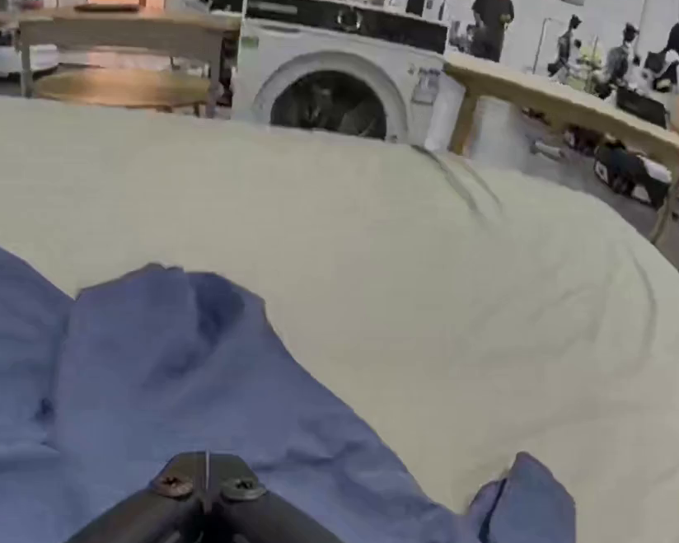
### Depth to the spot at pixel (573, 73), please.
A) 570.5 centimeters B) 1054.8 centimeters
A

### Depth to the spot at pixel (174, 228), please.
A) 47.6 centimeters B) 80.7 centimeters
A

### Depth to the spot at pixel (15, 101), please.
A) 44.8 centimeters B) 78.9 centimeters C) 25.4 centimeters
B

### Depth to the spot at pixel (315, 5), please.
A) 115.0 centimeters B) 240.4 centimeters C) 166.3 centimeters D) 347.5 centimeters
A

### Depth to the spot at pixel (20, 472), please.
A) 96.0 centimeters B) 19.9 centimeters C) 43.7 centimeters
B

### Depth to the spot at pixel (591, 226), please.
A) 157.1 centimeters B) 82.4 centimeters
B

